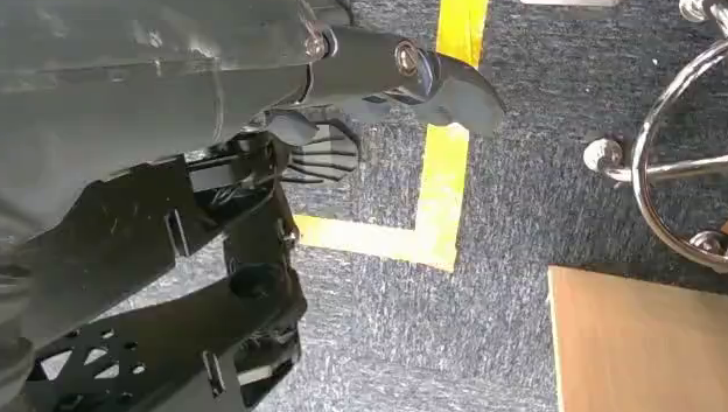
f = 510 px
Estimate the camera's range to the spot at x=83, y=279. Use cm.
Its depth is about 26.8 cm.
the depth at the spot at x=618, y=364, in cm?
It's about 64.9 cm away.
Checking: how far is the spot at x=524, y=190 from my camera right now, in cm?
Maybe 77.7 cm.
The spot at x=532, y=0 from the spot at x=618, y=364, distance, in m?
I'd say 0.482 m.
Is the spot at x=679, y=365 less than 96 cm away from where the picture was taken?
Yep
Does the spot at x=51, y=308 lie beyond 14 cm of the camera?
Yep
